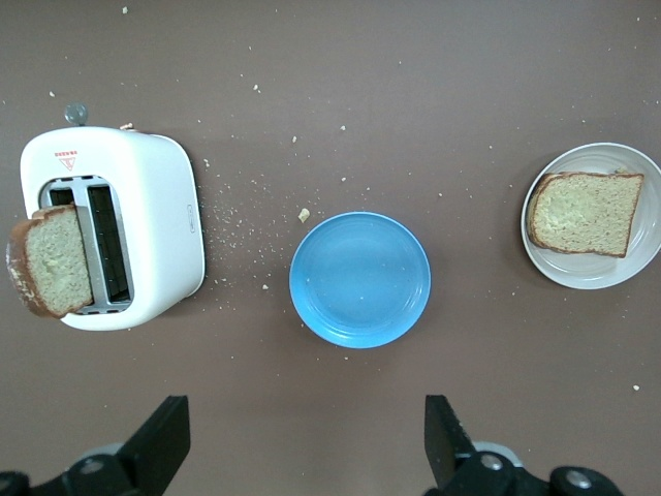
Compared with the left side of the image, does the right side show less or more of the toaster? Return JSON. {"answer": "less"}
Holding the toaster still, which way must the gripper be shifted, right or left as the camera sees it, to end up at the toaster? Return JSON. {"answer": "left"}
